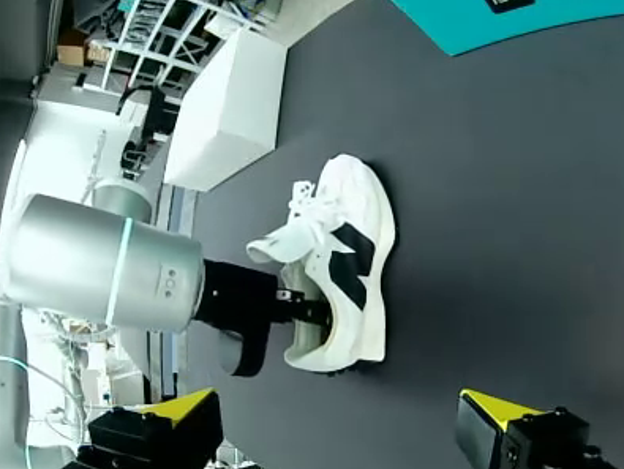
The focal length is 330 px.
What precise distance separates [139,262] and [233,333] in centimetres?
12.7

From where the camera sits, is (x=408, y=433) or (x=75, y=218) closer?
(x=75, y=218)

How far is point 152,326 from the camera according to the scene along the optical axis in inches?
10.47

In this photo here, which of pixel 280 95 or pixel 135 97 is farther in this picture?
pixel 135 97

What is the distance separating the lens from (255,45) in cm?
69.0

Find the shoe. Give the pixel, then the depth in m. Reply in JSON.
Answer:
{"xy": [343, 272], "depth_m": 0.383}

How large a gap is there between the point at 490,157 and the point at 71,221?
1.382 ft

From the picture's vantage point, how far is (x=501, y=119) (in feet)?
1.066

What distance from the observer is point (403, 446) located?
0.346m

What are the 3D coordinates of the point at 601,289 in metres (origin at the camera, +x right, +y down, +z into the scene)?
(0.265, 0.042, 0.217)

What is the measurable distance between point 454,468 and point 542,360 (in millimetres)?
166

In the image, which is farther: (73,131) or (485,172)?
(73,131)

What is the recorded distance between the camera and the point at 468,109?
361 mm

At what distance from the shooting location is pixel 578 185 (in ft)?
0.814

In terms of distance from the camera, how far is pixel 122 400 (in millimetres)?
3646

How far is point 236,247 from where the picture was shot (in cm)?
76.1

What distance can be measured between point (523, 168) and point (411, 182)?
5.88 inches

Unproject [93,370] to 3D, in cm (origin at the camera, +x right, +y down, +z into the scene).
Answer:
(-303.4, 171.7, 353.5)
